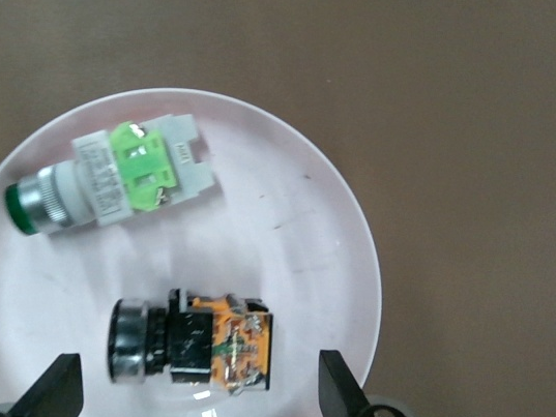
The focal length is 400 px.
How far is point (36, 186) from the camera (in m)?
0.158
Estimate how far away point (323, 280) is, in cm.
19.1
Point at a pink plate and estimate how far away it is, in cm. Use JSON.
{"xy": [328, 216], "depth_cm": 18.8}
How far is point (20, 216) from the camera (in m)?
0.158
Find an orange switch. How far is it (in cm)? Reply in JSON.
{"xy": [195, 343], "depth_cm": 16.2}
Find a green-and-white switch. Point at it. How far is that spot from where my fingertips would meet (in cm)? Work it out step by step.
Where the fingertips would meet: at (202, 361), depth ~ 16.4 cm
Green-and-white switch: at (116, 178), depth ~ 15.8 cm
Forward = object depth - fingertip depth = 15.8 - 16.4 = -0.6 cm
Right of the fingertips ~ -3.3 cm
Down from the fingertips ~ -7.4 cm
Straight-line distance = sqrt(forward**2 + right**2 + down**2) = sqrt((-0.6)**2 + (-3.3)**2 + (-7.4)**2) = 8.1 cm
